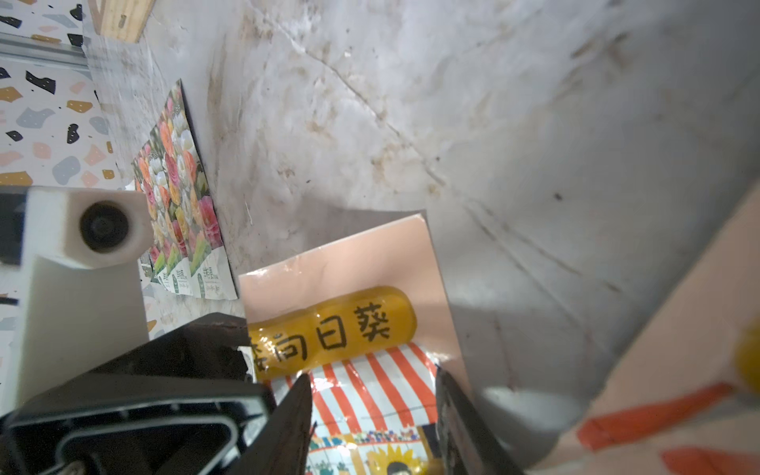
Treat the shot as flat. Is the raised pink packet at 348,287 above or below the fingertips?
The raised pink packet at 348,287 appears above the fingertips in the shot.
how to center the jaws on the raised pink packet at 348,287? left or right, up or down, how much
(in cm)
The move is 1.0 centimetres to the left and 2.8 centimetres up.
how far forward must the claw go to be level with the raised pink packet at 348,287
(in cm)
Close to 1.7 centimetres.
